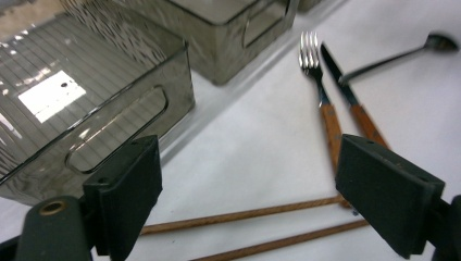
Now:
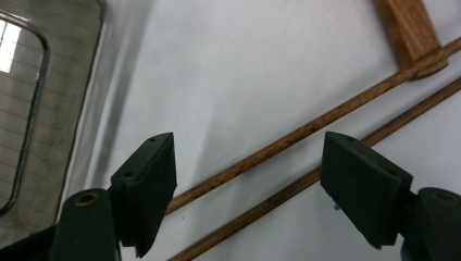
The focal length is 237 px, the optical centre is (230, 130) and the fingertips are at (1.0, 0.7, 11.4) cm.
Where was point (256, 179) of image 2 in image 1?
[241, 231]
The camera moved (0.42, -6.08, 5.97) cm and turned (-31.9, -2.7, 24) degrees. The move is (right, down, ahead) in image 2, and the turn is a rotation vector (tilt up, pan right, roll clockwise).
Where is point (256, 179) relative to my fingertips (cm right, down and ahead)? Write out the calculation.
In image 1: (241, 231)
Lens distortion: small
Without the rotation = (241, 231) rotated by (31.9, 2.7, -24) degrees = (262, 82)
Parallax in y = 82 - 179 = -97 px
Pixels from centre = 82 - 130 = -48 px
Depth = (focal length * move down - pixels from centre * move ahead) / parallax = (237 * (-6.08) - (-48) * 5.97) / (-97) = (-1440.96 - (-286.56)) / (-97) = -1154.4 / (-97) = 11.9 cm
Right of the camera = (x - centre x) * depth / focal length = (256 - 230) * 11.9 / 237 = 1.3 cm
Down from the camera = (y - centre y) * depth / focal length = (179 - 130) * 11.9 / 237 = 2.5 cm
From the fingertips = (right, down, depth) - fingertips = (1.3, 2.5, 11.9) - (1.0, 0.7, 11.4) = (0.3, 1.8, 0.5) cm
Is that point where the fingertips would close? no
